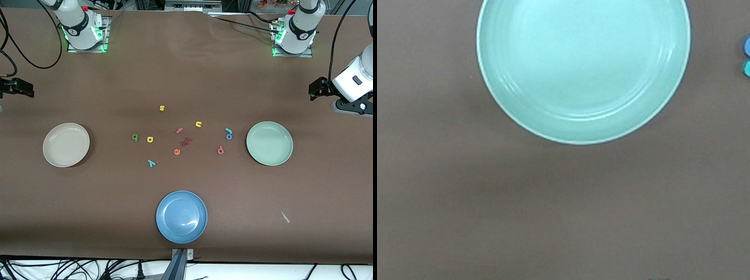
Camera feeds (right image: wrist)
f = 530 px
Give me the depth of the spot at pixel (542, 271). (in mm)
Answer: Roughly 582 mm
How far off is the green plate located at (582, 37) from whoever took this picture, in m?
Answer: Roughly 0.504 m
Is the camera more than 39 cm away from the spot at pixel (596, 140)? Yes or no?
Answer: Yes
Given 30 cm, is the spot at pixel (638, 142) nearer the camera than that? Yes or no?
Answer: No
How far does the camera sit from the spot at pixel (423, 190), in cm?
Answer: Roughly 54.3 cm
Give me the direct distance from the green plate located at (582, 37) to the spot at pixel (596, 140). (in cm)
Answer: Roughly 9.9 cm
